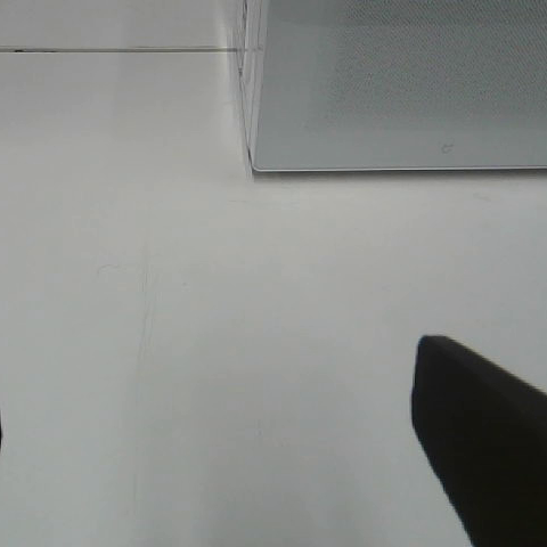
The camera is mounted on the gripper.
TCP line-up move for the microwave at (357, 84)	131 millimeters right, then 33 millimeters up
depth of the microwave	470 millimeters
